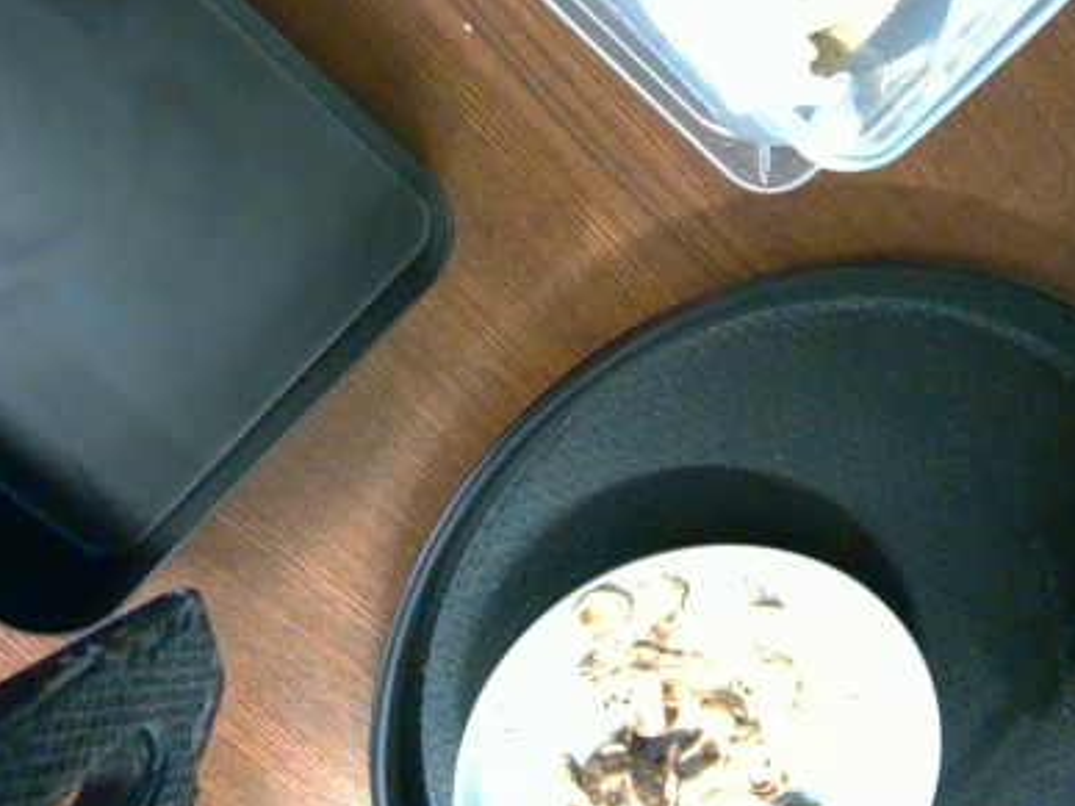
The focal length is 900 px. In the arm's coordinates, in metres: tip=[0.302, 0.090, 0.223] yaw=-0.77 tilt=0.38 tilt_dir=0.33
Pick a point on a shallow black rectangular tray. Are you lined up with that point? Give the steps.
Shallow black rectangular tray: at (109, 228)
Going straight down, the gripper lands at: (546, 336)
Offset right in the picture ~ -0.142 m
Offset up in the picture ~ 0.038 m
Picture right, in the arm's axes = (cos(yaw), sin(yaw)) = (cos(-0.77), sin(-0.77)) = (0.718, -0.696)
Picture up, in the arm's axes = (-sin(yaw), cos(yaw)) = (0.696, 0.718)
Move = offset right * picture right + offset up * picture up = -0.142 * (0.718, -0.696) + 0.038 * (0.696, 0.718) = (-0.076, 0.126) m
New position = tip + move = (0.302, 0.090) + (-0.076, 0.126) = (0.226, 0.216) m
Distance to move = sqrt((-0.076)**2 + 0.126**2) = 0.147 m
Lined up (within 0.02 m)? 0.147 >= 0.02, so no
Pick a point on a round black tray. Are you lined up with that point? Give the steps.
Round black tray: at (896, 422)
Going straight down, the gripper lands at: (546, 336)
Offset right in the picture ~ 0.135 m
Offset up in the picture ~ -0.035 m
Picture right, in the arm's axes = (cos(yaw), sin(yaw)) = (cos(-0.77), sin(-0.77)) = (0.718, -0.696)
Picture up, in the arm's axes = (-sin(yaw), cos(yaw)) = (0.696, 0.718)
Move = offset right * picture right + offset up * picture up = 0.135 * (0.718, -0.696) + (-0.035) * (0.696, 0.718) = (0.073, -0.119) m
New position = tip + move = (0.302, 0.090) + (0.073, -0.119) = (0.375, -0.029) m
Distance to move = sqrt(0.073**2 + (-0.119)**2) = 0.140 m
Lined up (within 0.02 m)? 0.140 >= 0.02, so no
